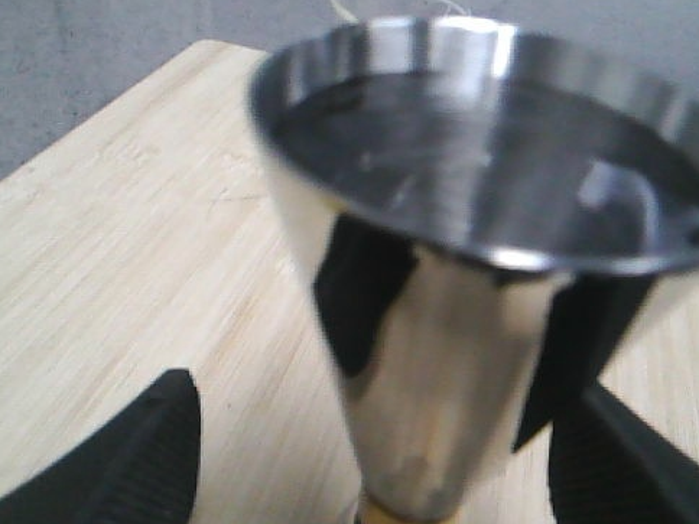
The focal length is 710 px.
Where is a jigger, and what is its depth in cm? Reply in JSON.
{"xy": [498, 194], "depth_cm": 7.7}
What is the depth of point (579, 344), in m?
0.058
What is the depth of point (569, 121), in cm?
8.0
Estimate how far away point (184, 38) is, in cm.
39.8
